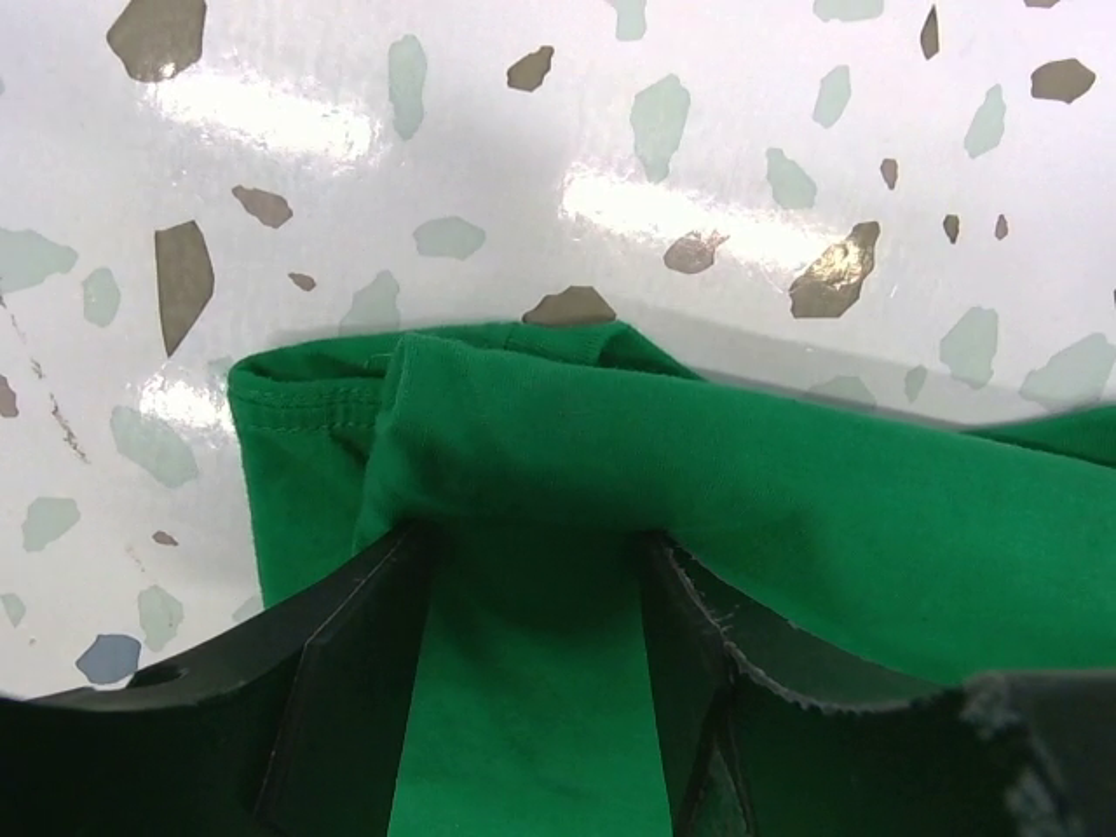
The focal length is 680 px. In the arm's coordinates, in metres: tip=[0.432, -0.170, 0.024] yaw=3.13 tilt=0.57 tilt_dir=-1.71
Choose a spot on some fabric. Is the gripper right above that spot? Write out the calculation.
Fabric: pixel (947, 557)
Spot straight below the gripper: (530, 524)
Offset right in the picture: about 0.103 m
Offset up in the picture: about -0.012 m
Picture right, in the arm's axes = (cos(yaw), sin(yaw)) = (cos(3.13), sin(3.13)) = (-1.000, 0.012)
Picture up, in the arm's axes = (-sin(yaw), cos(yaw)) = (-0.012, -1.000)
Move = offset right * picture right + offset up * picture up = 0.103 * (-1.000, 0.012) + (-0.012) * (-0.012, -1.000) = (-0.103, 0.013) m
Target = tip + move = (0.432, -0.170) + (-0.103, 0.013) = (0.329, -0.157) m
Distance to move = sqrt((-0.103)^2 + 0.013^2) = 0.104 m
Lined up (within 0.02 m)? 0.104 >= 0.02, so no
